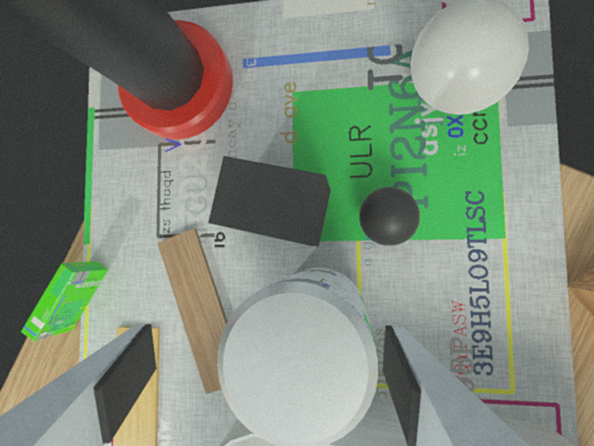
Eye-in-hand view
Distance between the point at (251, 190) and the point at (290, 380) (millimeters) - 114 mm
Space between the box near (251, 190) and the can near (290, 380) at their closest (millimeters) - 15 mm
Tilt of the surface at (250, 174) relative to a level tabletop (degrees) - 0 deg
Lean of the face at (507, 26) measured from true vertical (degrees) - 68 deg
